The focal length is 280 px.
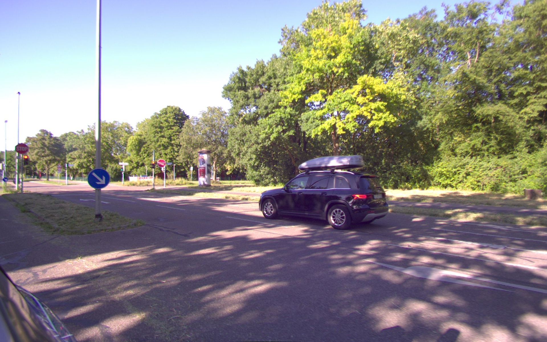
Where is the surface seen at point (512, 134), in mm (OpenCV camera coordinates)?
(17321, -2433, 20258)

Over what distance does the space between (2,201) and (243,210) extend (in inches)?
633

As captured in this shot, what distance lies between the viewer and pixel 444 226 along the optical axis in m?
8.66

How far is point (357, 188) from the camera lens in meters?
7.83

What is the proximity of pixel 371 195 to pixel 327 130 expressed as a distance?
49.2 ft

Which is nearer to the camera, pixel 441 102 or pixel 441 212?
pixel 441 212

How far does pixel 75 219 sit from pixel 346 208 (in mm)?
8015

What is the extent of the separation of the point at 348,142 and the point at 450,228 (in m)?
24.9

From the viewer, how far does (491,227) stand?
8.30m

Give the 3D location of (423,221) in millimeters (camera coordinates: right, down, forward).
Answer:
(5198, 1664, 9558)

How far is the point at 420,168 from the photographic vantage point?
2482 cm

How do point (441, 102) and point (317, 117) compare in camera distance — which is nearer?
point (317, 117)

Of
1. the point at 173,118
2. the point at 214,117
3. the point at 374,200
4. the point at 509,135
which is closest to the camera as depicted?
the point at 374,200

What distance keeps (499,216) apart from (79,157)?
73772 mm

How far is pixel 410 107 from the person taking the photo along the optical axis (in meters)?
24.9

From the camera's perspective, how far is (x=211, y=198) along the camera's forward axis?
21.0m

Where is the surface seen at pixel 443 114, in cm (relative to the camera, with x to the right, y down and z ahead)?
(1300, -401, 2126)

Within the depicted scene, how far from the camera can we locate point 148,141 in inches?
2658

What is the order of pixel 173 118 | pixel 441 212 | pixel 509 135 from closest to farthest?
1. pixel 441 212
2. pixel 509 135
3. pixel 173 118

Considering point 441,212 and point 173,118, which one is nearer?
point 441,212

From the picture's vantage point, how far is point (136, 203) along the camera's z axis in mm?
16075

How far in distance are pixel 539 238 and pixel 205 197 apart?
61.4ft

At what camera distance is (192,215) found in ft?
34.9
